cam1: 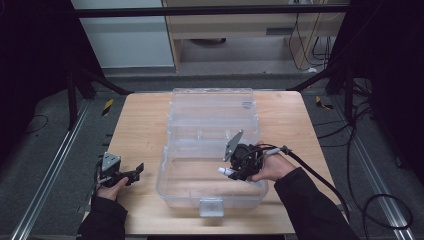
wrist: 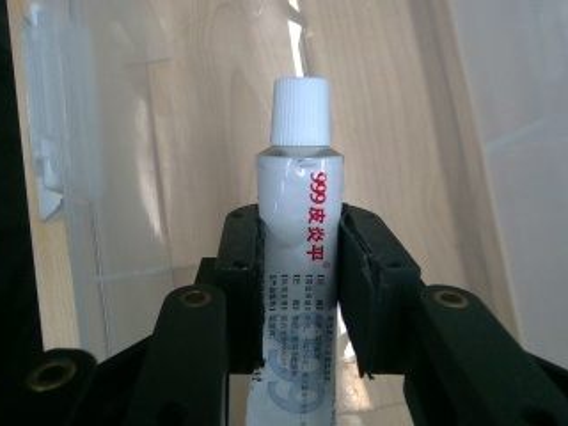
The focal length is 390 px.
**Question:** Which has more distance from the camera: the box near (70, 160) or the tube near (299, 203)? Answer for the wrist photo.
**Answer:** The box

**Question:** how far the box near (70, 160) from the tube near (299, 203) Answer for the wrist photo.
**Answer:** Approximately 7.6 centimeters

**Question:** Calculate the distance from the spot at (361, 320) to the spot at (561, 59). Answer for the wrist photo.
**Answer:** Approximately 24.4 centimeters

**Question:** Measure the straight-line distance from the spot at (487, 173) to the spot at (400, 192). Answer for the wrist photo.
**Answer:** Approximately 5.3 centimeters

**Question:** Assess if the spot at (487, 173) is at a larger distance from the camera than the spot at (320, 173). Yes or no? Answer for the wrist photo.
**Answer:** Yes

